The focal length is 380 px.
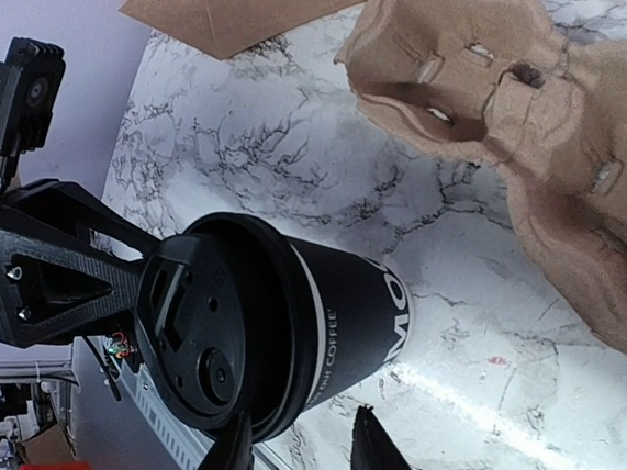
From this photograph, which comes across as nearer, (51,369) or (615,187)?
(615,187)

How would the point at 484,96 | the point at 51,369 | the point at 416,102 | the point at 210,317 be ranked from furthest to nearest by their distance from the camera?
1. the point at 51,369
2. the point at 416,102
3. the point at 484,96
4. the point at 210,317

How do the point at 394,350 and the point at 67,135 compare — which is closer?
the point at 394,350

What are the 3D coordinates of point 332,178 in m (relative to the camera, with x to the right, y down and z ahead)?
(0.012, -0.037, 0.246)

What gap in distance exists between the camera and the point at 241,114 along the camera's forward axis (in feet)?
1.04

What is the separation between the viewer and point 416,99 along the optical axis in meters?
0.20

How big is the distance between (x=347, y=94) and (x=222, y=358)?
19.3 cm

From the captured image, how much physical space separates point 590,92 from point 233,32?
280mm

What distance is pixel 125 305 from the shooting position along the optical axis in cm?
14.9

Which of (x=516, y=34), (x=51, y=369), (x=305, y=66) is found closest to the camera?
(x=516, y=34)

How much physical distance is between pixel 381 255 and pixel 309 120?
114 millimetres

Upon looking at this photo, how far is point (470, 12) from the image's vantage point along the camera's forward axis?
6.24 inches

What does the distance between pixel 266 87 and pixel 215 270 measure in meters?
0.23

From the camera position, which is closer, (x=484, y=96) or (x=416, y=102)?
(x=484, y=96)

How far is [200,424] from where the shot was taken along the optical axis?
11.6 cm

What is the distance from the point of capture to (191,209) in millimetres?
354

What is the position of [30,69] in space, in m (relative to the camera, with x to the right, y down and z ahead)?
(-0.122, -0.073, 0.122)

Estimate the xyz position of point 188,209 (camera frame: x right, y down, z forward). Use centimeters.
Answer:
(-12.3, -2.5, 35.8)

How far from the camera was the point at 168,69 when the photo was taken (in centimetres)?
43.8

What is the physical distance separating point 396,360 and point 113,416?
47.2cm

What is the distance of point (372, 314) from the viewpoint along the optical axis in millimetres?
151

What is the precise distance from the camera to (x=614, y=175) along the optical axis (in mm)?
133

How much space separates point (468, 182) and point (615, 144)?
8.0 cm
